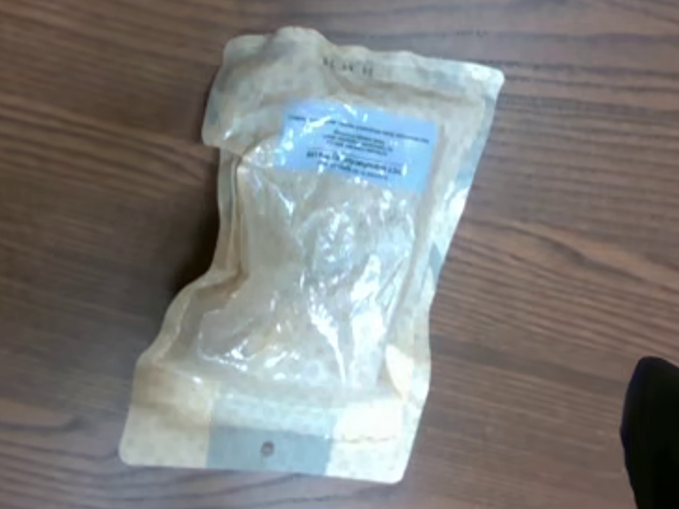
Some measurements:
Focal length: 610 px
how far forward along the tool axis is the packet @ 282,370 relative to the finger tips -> 153 mm.
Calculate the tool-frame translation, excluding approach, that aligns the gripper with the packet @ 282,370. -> 6 mm left, then 140 mm down.
